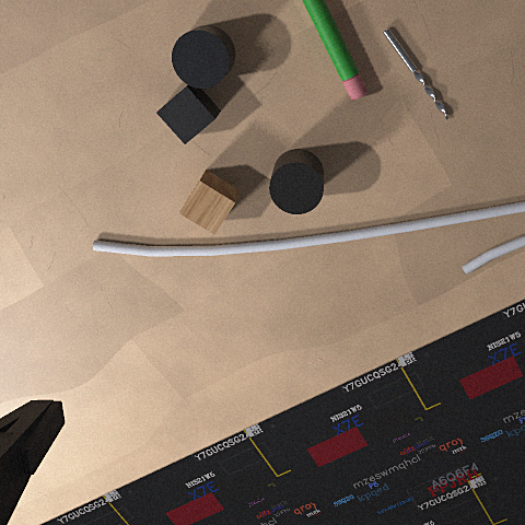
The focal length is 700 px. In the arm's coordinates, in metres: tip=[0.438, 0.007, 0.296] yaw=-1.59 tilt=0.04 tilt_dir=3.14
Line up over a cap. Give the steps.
Cap: pixel (203, 56)
Going straight down, the gripper lands at: (322, 123)
Error right in the image ≈ -0.062 m
Error up in the image ≈ 0.042 m
Image right, in the arm's axes = (cos(yaw), sin(yaw)) = (cos(-1.59), sin(-1.59)) = (-0.019, -1.000)
Image up, in the arm's axes = (-sin(yaw), cos(yaw)) = (1.000, -0.019)
Move = error right * image right + error up * image up = -0.062 * (-0.019, -1.000) + 0.042 * (1.000, -0.019) = (0.043, 0.061) m
Goal = tip + move = (0.438, 0.007) + (0.043, 0.061) = (0.481, 0.068) m
Distance to move = sqrt(0.043^2 + 0.061^2) = 0.075 m
Lined up before the move (within 0.02 m)? 0.075 >= 0.02, so no
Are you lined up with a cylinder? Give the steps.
Cylinder: pixel (296, 182)
Going straight down, the gripper lands at: (322, 123)
Error right in the image ≈ -0.014 m
Error up in the image ≈ -0.026 m
Image right, in the arm's axes = (cos(yaw), sin(yaw)) = (cos(-1.59), sin(-1.59)) = (-0.019, -1.000)
Image up, in the arm's axes = (-sin(yaw), cos(yaw)) = (1.000, -0.019)
Move = error right * image right + error up * image up = -0.014 * (-0.019, -1.000) + (-0.026) * (1.000, -0.019) = (-0.026, 0.014) m
Goal = tip + move = (0.438, 0.007) + (-0.026, 0.014) = (0.412, 0.021) m
Distance to move = sqrt((-0.026)^2 + 0.014^2) = 0.030 m
Lined up (within 0.02 m)? 0.030 >= 0.02, so no
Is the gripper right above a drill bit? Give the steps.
Drill bit: pixel (413, 70)
Going straight down, the gripper lands at: (322, 123)
Error right in the image ≈ 0.052 m
Error up in the image ≈ 0.032 m
Image right, in the arm's axes = (cos(yaw), sin(yaw)) = (cos(-1.59), sin(-1.59)) = (-0.019, -1.000)
Image up, in the arm's axes = (-sin(yaw), cos(yaw)) = (1.000, -0.019)
Move = error right * image right + error up * image up = 0.052 * (-0.019, -1.000) + 0.032 * (1.000, -0.019) = (0.031, -0.053) m
Goal = tip + move = (0.438, 0.007) + (0.031, -0.053) = (0.469, -0.046) m
Distance to move = sqrt(0.031^2 + (-0.053)^2) = 0.061 m
Lined up (within 0.02 m)? 0.061 >= 0.02, so no
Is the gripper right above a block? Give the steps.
Block: pixel (188, 113)
Going straight down, the gripper lands at: (322, 123)
Error right in the image ≈ -0.073 m
Error up in the image ≈ 0.011 m
Image right, in the arm's axes = (cos(yaw), sin(yaw)) = (cos(-1.59), sin(-1.59)) = (-0.019, -1.000)
Image up, in the arm's axes = (-sin(yaw), cos(yaw)) = (1.000, -0.019)
Move = error right * image right + error up * image up = -0.073 * (-0.019, -1.000) + 0.011 * (1.000, -0.019) = (0.012, 0.073) m
Goal = tip + move = (0.438, 0.007) + (0.012, 0.073) = (0.450, 0.080) m
Distance to move = sqrt(0.012^2 + 0.073^2) = 0.074 m
Lined up (within 0.02 m)? 0.074 >= 0.02, so no
